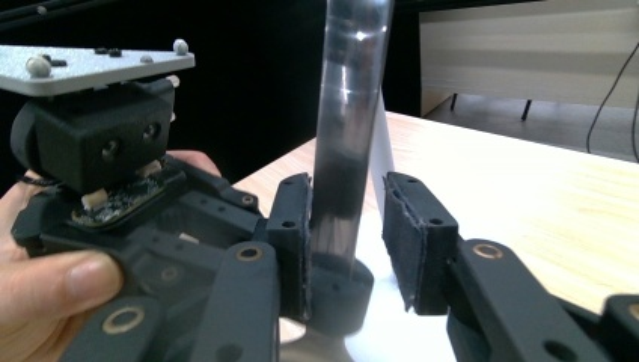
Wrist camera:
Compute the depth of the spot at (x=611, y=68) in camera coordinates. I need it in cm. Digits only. 109.1
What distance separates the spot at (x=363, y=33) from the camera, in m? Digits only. 0.094
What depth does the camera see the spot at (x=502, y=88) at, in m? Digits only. 1.399
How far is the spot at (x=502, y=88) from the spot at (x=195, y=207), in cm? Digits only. 156.6
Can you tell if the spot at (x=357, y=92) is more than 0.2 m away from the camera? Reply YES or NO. NO.
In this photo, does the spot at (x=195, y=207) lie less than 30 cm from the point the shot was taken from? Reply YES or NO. YES.
